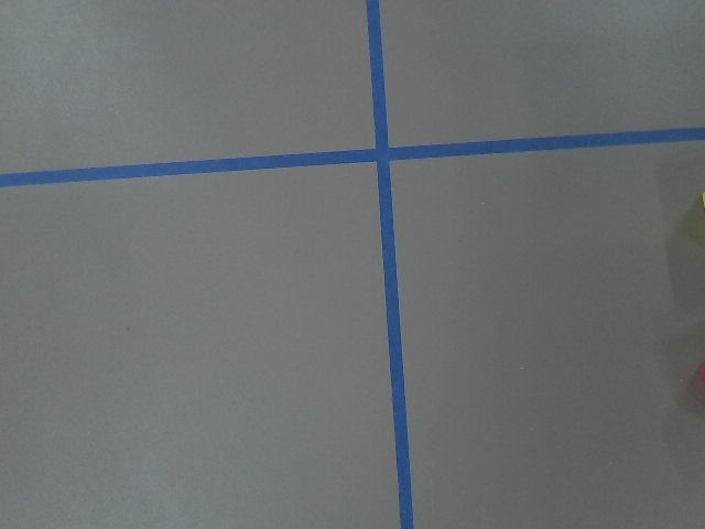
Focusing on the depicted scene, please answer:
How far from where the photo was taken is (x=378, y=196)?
0.40m

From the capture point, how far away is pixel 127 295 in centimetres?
40.1

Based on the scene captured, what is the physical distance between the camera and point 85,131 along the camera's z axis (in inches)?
15.88

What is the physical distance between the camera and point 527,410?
395 mm

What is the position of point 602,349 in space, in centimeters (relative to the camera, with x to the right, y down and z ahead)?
(19.3, 6.4, 39.4)

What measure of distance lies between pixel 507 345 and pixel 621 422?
0.348 ft

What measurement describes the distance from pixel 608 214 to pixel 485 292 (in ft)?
0.37

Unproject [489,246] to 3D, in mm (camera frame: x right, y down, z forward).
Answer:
(106, -16, 397)

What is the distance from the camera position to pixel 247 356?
0.40 metres

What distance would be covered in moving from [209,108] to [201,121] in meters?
0.01

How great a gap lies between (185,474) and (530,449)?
0.881 ft

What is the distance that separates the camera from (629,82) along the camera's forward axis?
39.6 centimetres

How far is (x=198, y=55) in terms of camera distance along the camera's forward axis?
1.321 ft

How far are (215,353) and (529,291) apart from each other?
24.9 centimetres

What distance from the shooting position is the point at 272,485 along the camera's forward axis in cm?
39.7

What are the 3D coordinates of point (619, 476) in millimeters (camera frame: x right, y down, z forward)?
(206, 162, 393)

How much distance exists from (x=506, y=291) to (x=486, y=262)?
0.088ft

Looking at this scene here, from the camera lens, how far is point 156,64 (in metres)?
0.40
